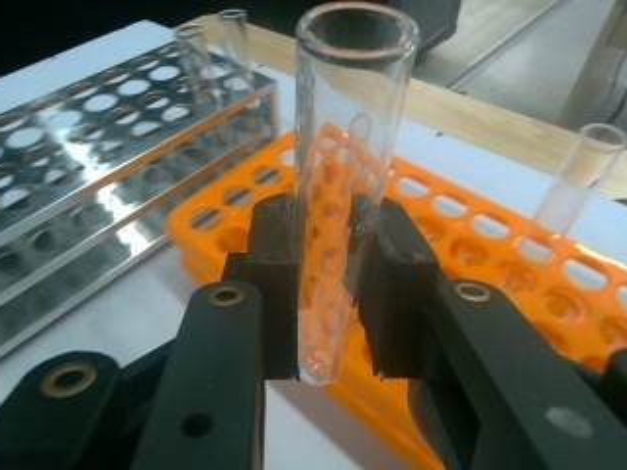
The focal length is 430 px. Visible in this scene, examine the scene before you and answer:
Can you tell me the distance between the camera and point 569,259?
7.91 inches

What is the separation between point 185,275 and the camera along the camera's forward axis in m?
0.255

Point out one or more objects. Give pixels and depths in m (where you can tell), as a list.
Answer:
- orange rack (484, 265): 0.198 m
- clear glass test tube (349, 147)

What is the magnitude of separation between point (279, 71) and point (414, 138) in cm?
16.4

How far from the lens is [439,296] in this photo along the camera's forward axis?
7.6 cm

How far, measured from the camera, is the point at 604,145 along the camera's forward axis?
15.1cm

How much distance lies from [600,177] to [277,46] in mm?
427

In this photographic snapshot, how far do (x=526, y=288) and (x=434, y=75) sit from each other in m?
1.825

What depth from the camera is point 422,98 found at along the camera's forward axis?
16.77 inches

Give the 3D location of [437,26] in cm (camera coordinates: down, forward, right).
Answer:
(-88.9, 183.0, 52.7)

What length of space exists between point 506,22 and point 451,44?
1.368 feet

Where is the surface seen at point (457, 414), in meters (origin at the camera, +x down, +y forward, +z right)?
(0.029, 0.069, 0.023)

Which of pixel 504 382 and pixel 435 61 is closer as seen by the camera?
pixel 504 382

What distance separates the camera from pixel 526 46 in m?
2.020

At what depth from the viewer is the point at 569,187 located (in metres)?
0.168

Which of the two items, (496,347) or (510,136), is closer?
(496,347)

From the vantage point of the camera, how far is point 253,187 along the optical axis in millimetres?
235

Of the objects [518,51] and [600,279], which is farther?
[518,51]
